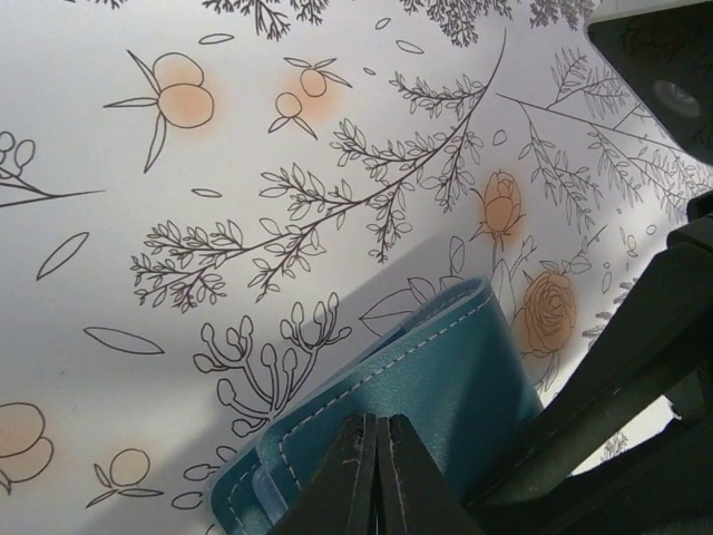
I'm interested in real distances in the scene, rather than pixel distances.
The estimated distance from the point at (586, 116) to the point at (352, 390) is 135 millimetres.
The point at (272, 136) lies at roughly 107 millimetres from the camera.
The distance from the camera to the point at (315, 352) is 110 millimetres.
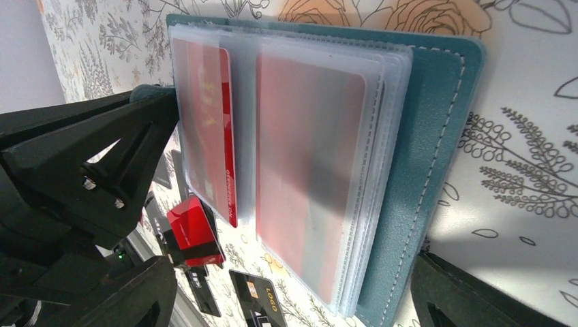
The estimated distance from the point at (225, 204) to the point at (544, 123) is 125 millimetres.
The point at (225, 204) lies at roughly 148 millimetres from the camera.
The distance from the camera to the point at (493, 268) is 80 millimetres.
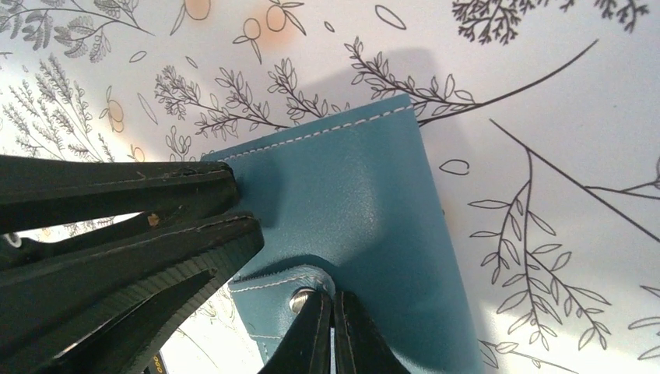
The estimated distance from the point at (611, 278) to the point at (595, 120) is 36 millimetres.
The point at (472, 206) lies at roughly 83 millimetres from the camera.
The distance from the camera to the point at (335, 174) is 82 millimetres.
